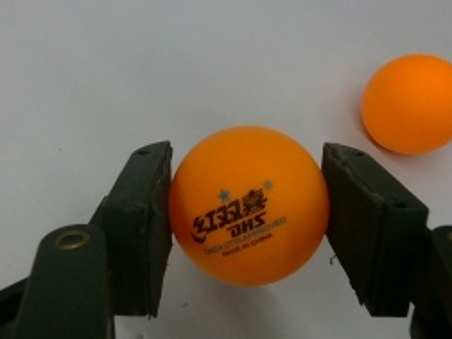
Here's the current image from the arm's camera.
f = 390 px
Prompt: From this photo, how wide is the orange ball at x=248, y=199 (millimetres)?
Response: around 31 millimetres

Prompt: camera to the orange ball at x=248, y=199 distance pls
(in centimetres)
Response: around 7 centimetres

